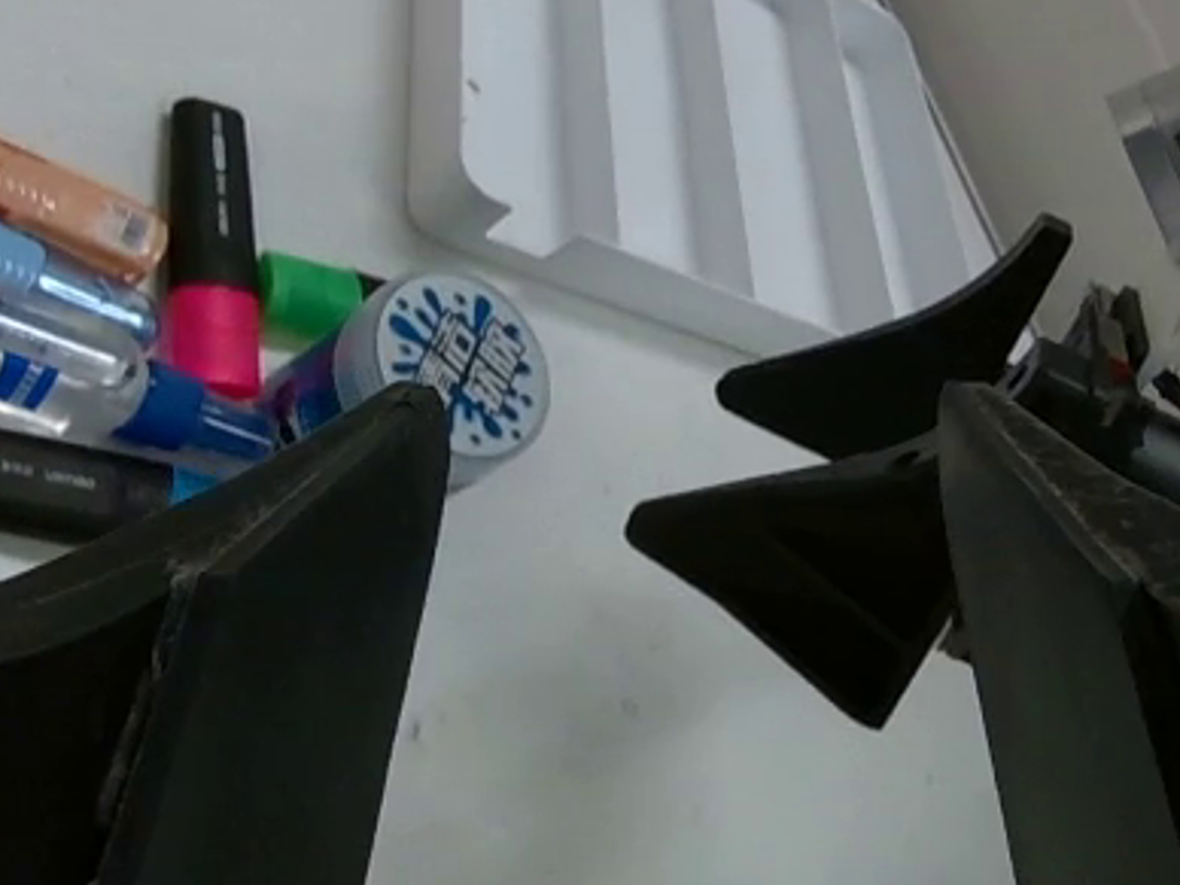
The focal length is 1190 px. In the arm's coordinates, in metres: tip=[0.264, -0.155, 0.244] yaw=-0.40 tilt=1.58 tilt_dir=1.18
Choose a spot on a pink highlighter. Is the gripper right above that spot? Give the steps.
Pink highlighter: pixel (211, 329)
Spot straight below the gripper: (14, 803)
Error right in the picture ≈ 0.002 m
Error up in the picture ≈ 0.131 m
Picture right, in the arm's axes = (cos(yaw), sin(yaw)) = (cos(-0.40), sin(-0.40)) = (0.921, -0.389)
Picture up, in the arm's axes = (-sin(yaw), cos(yaw)) = (0.389, 0.921)
Move = error right × picture right + error up × picture up = 0.002 × (0.921, -0.389) + 0.131 × (0.389, 0.921) = (0.053, 0.120) m
Goal = tip + move = (0.264, -0.155) + (0.053, 0.120) = (0.317, -0.035) m
Distance to move = √(0.053² + 0.120²) = 0.131 m
Lined up (within 0.02 m)? 0.131 ≥ 0.02, so no
